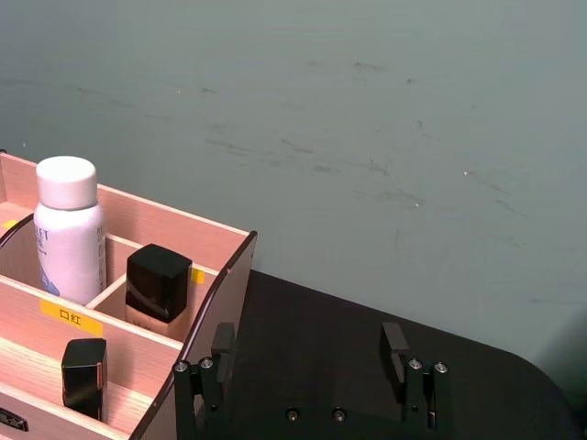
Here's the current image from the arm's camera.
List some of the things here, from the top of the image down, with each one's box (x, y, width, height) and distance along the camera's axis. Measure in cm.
1. wooden organizer box: [0, 152, 256, 288]; 26.2 cm
2. white bottle: [34, 156, 72, 149]; 24.4 cm

